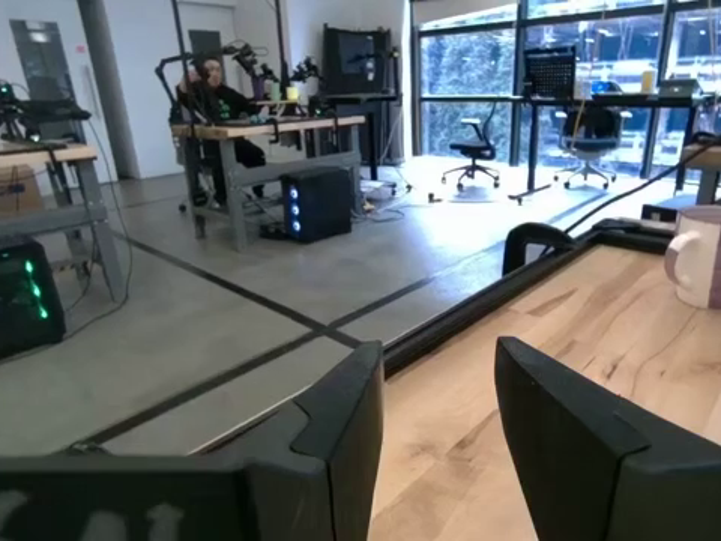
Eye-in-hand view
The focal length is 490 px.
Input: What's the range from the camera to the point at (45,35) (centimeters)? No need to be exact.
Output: 465
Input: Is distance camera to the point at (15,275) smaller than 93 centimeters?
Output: no
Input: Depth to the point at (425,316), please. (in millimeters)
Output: 2263
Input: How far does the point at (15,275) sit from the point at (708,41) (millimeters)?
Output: 4733
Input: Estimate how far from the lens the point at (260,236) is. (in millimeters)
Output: 3617
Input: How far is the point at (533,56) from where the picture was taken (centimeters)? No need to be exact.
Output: 350
